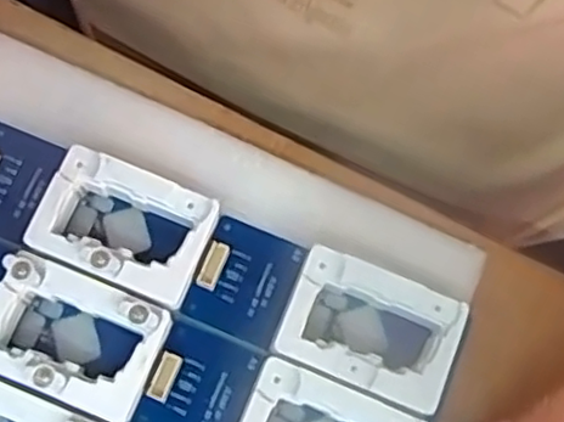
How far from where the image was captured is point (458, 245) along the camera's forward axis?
286 mm

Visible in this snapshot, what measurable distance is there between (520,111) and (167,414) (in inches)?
6.82

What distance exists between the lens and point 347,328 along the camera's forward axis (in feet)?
0.887

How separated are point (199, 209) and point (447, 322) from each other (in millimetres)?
91

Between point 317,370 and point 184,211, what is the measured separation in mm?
70

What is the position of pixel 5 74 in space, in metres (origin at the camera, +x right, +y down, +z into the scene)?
(-0.104, -0.051, 0.284)

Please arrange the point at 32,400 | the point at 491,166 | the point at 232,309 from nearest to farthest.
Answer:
the point at 32,400, the point at 232,309, the point at 491,166

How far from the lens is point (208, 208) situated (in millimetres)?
261

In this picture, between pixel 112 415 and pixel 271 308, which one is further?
pixel 271 308

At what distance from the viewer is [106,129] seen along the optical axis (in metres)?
0.289

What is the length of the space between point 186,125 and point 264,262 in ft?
0.208

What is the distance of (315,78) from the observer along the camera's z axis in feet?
0.948

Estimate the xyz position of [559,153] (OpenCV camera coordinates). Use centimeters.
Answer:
(11.1, -2.3, 31.4)

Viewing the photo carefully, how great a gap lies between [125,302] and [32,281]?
0.105 ft

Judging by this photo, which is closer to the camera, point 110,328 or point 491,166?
point 110,328

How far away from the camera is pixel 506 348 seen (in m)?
0.288

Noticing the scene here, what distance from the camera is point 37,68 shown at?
287mm

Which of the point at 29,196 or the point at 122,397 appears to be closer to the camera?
the point at 122,397

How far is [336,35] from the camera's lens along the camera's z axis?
0.275 m

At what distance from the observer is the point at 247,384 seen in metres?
0.263

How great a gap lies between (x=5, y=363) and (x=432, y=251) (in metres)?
0.154

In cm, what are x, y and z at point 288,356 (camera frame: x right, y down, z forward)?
(0.2, 4.8, 25.2)

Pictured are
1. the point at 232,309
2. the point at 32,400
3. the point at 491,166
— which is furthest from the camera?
the point at 491,166
